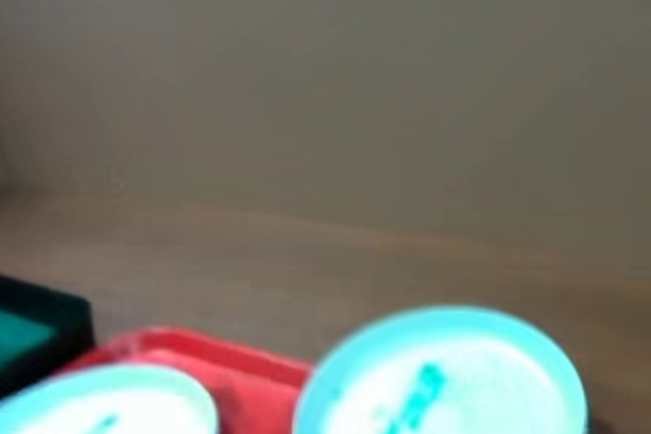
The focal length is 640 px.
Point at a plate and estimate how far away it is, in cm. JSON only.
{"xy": [438, 421], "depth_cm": 41.3}
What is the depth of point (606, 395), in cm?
45.2
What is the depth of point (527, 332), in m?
0.442
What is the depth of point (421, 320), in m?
0.474
